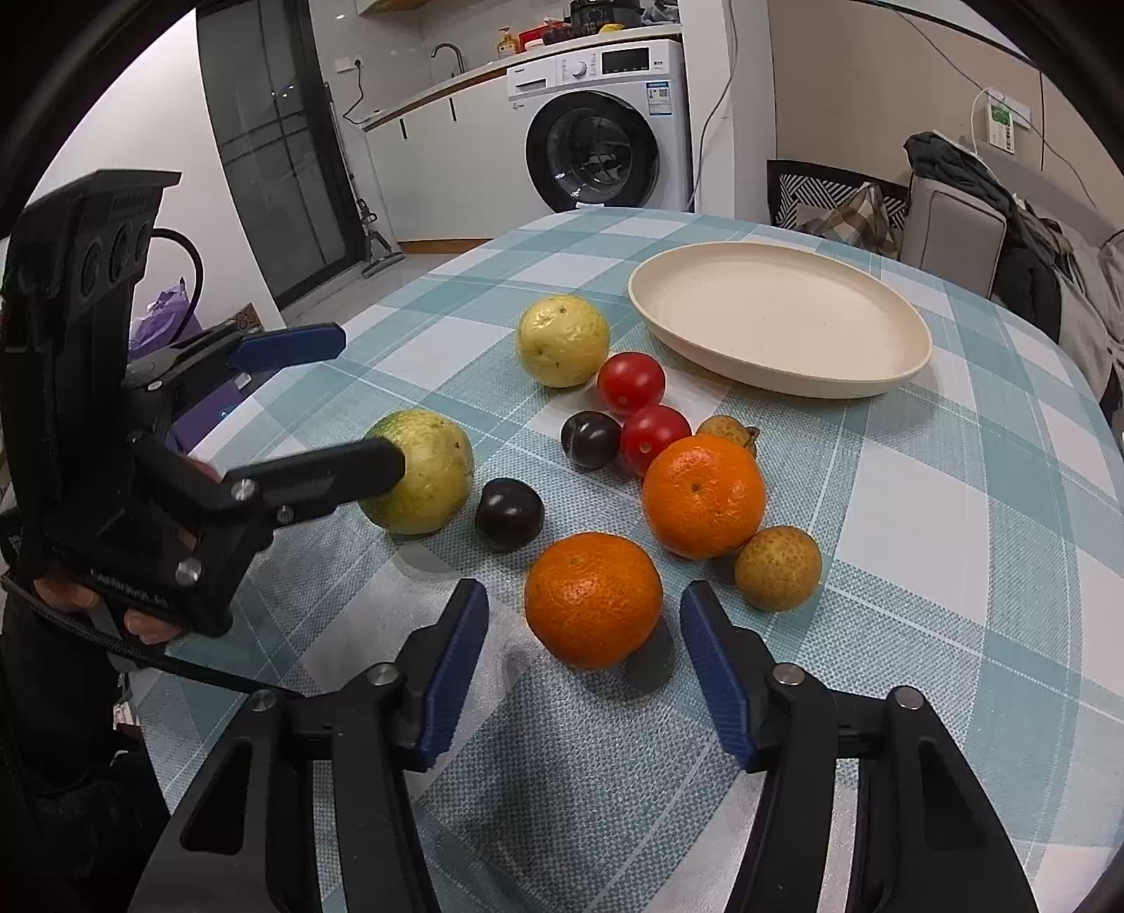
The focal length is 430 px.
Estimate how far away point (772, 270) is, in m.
0.285
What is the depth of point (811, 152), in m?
1.043
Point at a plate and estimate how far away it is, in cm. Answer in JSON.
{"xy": [778, 318], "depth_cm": 24.8}
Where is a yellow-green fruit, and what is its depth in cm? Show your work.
Position in the image: (435, 486)
Edges: (412, 534), (424, 409)
Apparent size = sqrt((424 - 412)**2 + (534 - 409)**2) = 126 px
True size ~ 4.6 cm
Distance from the camera = focal length * true size / apparent size = 430 * 4.6 / 126 = 15.7 cm
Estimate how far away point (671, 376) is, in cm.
22.1
